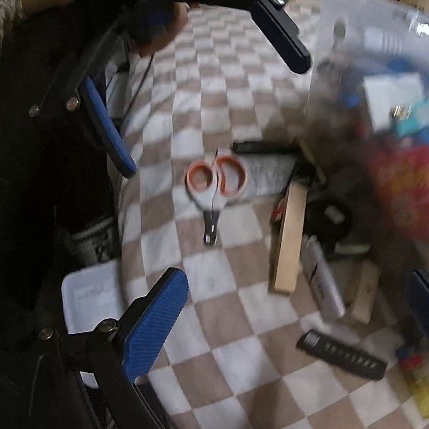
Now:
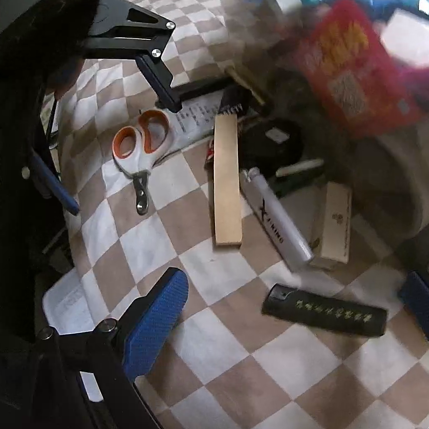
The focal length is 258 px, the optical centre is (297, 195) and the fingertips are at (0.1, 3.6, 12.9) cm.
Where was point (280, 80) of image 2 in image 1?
[343, 165]
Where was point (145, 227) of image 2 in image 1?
[211, 257]
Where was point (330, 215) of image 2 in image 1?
[363, 287]
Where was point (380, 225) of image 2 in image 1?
[394, 300]
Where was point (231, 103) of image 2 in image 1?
[300, 174]
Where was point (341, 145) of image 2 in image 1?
[380, 235]
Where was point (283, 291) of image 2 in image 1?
[316, 334]
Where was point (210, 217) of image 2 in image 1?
[269, 265]
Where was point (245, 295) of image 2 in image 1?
[287, 332]
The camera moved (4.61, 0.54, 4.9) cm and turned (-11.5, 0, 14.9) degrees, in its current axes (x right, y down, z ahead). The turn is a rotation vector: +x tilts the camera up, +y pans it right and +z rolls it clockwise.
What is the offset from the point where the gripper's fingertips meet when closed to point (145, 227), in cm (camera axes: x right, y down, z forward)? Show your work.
Match in image 1: (211, 257)
Lens distortion: too large to triangulate
Estimated depth ≈ 15.7 cm
Right of the camera ≈ -10.7 cm
Down from the camera ≈ 2.2 cm
From the fingertips = (right, down, depth) - fingertips = (-10.7, 2.2, 15.7) - (0.1, 3.6, 12.9) = (-10.8, -1.4, 2.8) cm
Would the fingertips close on that exact spot? no
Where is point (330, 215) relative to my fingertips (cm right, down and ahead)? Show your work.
Match in image 1: (363, 287)
Lens distortion: too large to triangulate
Estimated depth ≈ 16.1 cm
Right of the camera = (x - centre x) × depth / focal length = (330 - 297) × 16.1 / 258 = 2.1 cm
Down from the camera = (y - centre y) × depth / focal length = (215 - 195) × 16.1 / 258 = 1.2 cm
From the fingertips = (right, down, depth) - fingertips = (2.1, 1.2, 16.1) - (0.1, 3.6, 12.9) = (2.0, -2.4, 3.2) cm
Would the fingertips close on that exact spot? no
